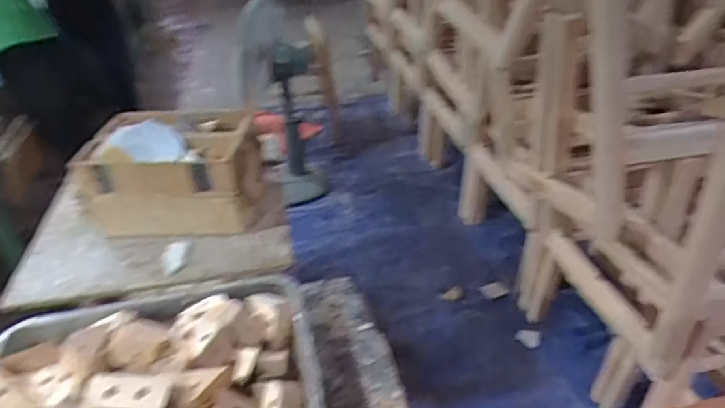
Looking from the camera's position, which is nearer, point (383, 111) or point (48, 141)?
point (48, 141)

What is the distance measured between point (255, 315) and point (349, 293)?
16.4cm

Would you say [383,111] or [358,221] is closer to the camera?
[358,221]

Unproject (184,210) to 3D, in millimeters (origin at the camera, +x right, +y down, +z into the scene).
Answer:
(-364, 14, 1060)

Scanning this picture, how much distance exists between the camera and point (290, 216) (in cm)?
203.0

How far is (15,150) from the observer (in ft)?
5.771

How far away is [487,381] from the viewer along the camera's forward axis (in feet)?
5.034

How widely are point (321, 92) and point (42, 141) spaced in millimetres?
1115

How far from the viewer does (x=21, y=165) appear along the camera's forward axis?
1.782 m

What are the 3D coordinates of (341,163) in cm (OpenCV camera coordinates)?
(-9.7, -18.6, 235.9)

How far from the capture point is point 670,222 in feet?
3.722

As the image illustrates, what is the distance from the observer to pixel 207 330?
0.617 metres

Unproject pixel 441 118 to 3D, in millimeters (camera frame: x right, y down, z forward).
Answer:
(280, -303, 1826)

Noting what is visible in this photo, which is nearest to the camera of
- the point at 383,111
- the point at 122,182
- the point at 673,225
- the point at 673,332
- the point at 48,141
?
the point at 673,332

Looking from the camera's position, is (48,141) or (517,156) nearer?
(517,156)

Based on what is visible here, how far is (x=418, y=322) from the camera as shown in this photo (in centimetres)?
166.4

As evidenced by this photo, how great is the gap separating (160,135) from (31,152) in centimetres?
106.4

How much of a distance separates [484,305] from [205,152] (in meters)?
1.084

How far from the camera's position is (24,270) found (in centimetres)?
103.0

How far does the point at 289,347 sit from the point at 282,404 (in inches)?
3.68

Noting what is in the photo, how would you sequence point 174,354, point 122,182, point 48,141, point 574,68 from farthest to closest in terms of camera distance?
point 48,141
point 574,68
point 122,182
point 174,354

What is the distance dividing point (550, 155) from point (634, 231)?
23.7 cm

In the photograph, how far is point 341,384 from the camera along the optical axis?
0.642 metres
